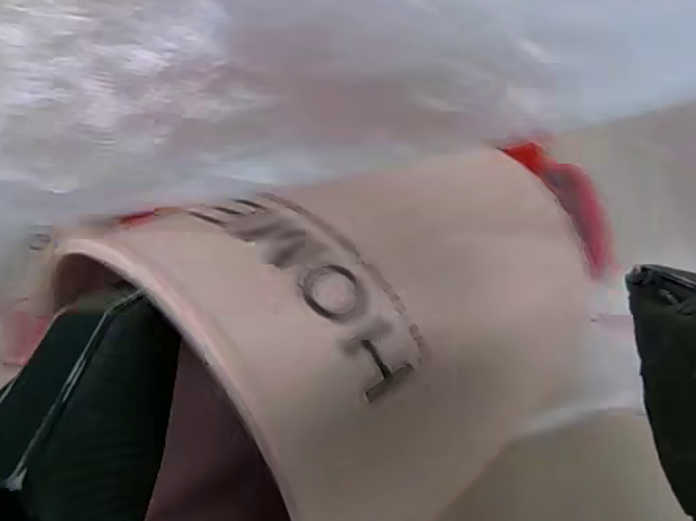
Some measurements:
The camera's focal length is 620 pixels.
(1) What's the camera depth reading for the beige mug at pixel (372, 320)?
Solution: 0.090 m
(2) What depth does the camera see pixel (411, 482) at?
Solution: 0.094 m
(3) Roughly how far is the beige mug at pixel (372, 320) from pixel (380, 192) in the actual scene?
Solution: 0.031 m
